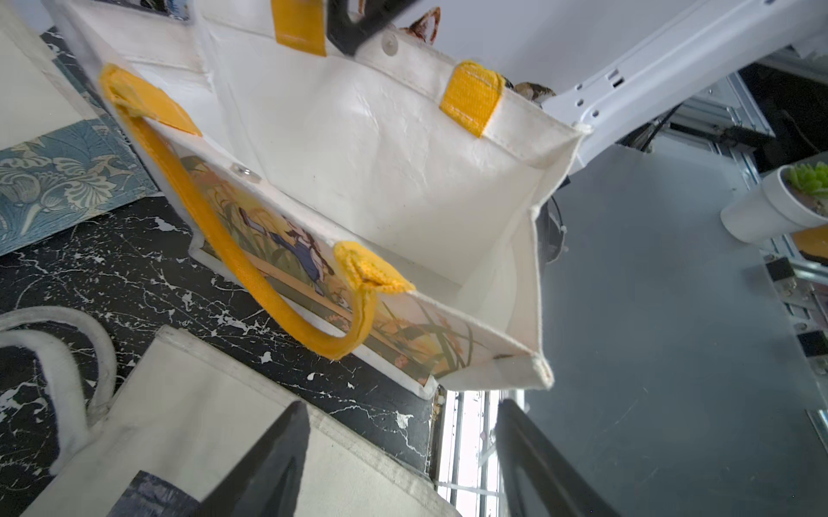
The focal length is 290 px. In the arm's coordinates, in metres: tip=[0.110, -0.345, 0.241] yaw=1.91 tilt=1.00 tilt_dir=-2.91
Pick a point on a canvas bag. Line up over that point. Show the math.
Canvas bag: at (340, 158)
Spot straight below the gripper: (369, 426)
Error right in the image ≈ -0.045 m
Error up in the image ≈ 0.207 m
Image right, in the arm's axes = (cos(yaw), sin(yaw)) = (cos(1.91), sin(1.91)) = (-0.333, 0.943)
Image up, in the arm's axes = (-sin(yaw), cos(yaw)) = (-0.943, -0.333)
Move = error right × image right + error up × image up = -0.045 × (-0.333, 0.943) + 0.207 × (-0.943, -0.333) = (-0.180, -0.111) m
Goal = tip + move = (0.110, -0.345) + (-0.180, -0.111) = (-0.070, -0.456) m
Distance to move = √((-0.180)² + (-0.111)²) = 0.211 m
Lined up to begin with (within 0.02 m)? 0.211 ≥ 0.02, so no
